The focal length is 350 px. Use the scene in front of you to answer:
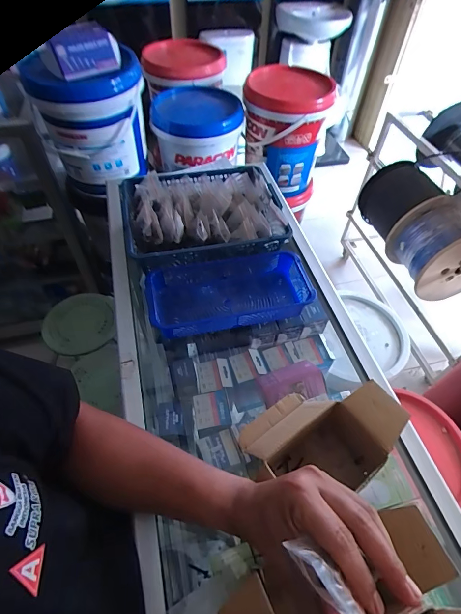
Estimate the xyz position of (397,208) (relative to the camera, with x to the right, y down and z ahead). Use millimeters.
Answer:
(763, -453, 1599)

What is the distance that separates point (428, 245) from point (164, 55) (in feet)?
3.682

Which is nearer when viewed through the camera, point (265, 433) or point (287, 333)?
point (265, 433)

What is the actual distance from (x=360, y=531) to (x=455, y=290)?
139.0 cm

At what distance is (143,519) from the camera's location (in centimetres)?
42.8

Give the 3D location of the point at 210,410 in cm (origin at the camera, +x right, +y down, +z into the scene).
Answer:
(-3.6, 18.5, 62.4)

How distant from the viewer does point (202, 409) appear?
62.4 cm

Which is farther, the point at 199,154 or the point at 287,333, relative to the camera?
the point at 199,154

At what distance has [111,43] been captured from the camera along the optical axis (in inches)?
38.54

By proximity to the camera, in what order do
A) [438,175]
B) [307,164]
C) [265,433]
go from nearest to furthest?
[265,433], [307,164], [438,175]

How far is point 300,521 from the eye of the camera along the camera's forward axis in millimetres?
272

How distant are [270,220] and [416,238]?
92.5cm

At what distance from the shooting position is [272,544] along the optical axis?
0.296 m

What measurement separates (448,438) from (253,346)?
554mm

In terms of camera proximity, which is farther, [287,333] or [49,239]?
[49,239]

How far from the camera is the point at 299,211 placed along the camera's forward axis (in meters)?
1.409

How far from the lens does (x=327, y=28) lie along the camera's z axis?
87.41 inches

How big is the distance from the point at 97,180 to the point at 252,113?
532 millimetres

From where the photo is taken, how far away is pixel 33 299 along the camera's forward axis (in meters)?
1.677

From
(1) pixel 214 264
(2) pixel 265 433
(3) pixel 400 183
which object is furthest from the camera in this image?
(3) pixel 400 183

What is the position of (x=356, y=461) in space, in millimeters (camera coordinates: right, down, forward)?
(166, 203, 459)

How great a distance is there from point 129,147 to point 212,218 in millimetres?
523

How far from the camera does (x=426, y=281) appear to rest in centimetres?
131.0
